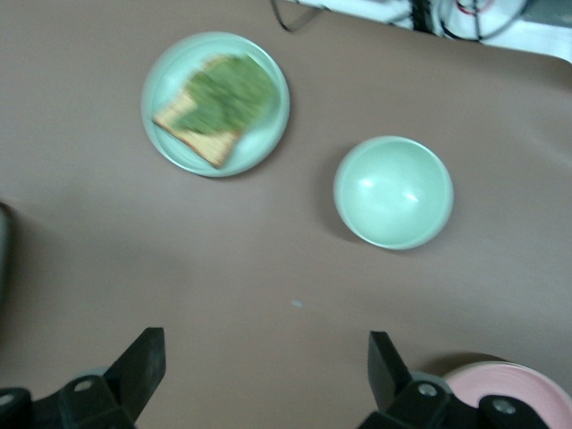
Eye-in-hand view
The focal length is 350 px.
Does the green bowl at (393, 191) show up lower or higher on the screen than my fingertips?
Higher.
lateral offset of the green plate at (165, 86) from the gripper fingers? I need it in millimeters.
Left 166mm.
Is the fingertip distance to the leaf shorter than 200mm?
No.
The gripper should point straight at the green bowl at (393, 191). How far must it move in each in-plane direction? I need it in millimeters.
Right 147mm; up 71mm.
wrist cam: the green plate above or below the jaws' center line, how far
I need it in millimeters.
Up 221mm.
